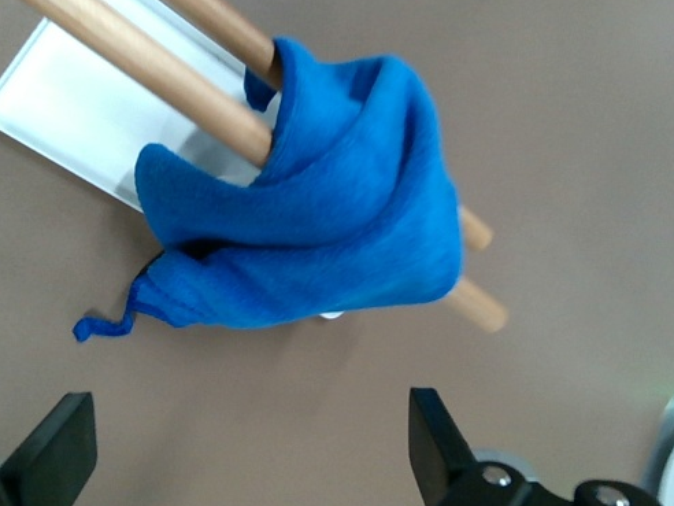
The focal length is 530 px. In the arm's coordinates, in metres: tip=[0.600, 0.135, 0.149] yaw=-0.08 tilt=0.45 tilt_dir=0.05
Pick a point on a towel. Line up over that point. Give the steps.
Towel: pixel (345, 224)
Where the gripper would land: (172, 319)
Error right in the picture ≈ 0.043 m
Error up in the picture ≈ 0.052 m
Picture right, in the arm's axes = (cos(yaw), sin(yaw)) = (cos(-0.08), sin(-0.08)) = (0.997, -0.080)
Picture up, in the arm's axes = (-sin(yaw), cos(yaw)) = (0.080, 0.997)
Move = error right · picture right + error up · picture up = 0.043 · (0.997, -0.080) + 0.052 · (0.080, 0.997) = (0.047, 0.048) m
Target = tip + move = (0.600, 0.135) + (0.047, 0.048) = (0.647, 0.183) m
Distance to move = √(0.047² + 0.048²) = 0.067 m
Lined up to begin with (within 0.02 m)? 0.067 ≥ 0.02, so no
